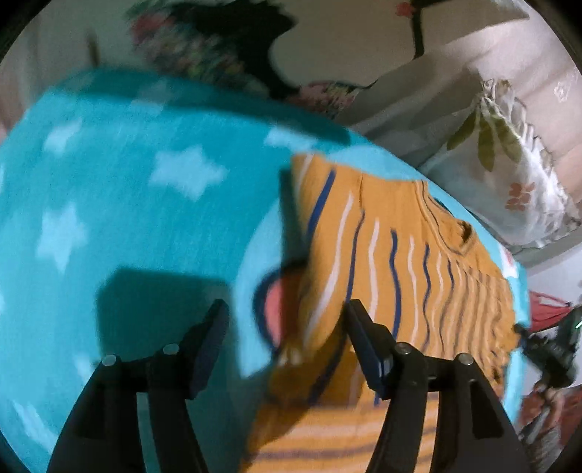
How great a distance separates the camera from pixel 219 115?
0.185 m

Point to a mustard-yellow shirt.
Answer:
(393, 254)

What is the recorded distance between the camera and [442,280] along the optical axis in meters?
0.173

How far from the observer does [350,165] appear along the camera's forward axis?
0.222m

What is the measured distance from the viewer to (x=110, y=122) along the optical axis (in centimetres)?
14.3

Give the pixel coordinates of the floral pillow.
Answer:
(512,174)

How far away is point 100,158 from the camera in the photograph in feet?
0.428

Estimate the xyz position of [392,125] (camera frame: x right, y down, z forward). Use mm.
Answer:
(149, -164, 282)

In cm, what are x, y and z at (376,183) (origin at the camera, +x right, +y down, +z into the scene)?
(8.4, -5.2, 20.8)

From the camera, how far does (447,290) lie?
0.171m

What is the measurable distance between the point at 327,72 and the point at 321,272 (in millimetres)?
168

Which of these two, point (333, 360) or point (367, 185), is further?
point (367, 185)

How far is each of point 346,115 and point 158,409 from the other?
0.355 m

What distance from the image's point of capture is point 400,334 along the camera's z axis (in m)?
0.129

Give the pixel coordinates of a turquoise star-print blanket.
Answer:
[106, 187]

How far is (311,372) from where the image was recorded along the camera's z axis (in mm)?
105

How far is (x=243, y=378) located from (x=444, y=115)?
1.175ft

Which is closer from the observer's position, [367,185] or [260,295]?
[260,295]

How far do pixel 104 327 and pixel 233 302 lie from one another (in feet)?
0.296

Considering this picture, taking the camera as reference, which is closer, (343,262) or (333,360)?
(333,360)
